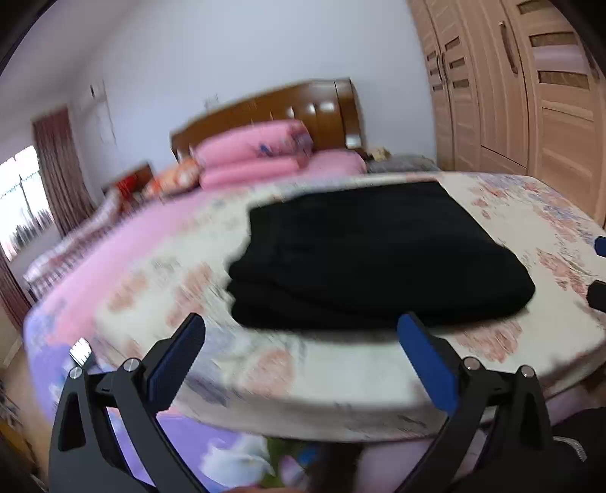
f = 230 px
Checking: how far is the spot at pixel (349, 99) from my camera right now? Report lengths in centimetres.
140.9 centimetres, roughly.
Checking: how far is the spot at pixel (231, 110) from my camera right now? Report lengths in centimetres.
164.6 centimetres, roughly.
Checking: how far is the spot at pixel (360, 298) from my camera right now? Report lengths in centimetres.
17.7 centimetres, roughly.
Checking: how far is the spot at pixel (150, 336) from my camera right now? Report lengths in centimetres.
23.8 centimetres, roughly.
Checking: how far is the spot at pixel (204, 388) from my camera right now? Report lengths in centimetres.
18.1 centimetres, roughly.
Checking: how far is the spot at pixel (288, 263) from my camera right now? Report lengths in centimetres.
19.5 centimetres, roughly.
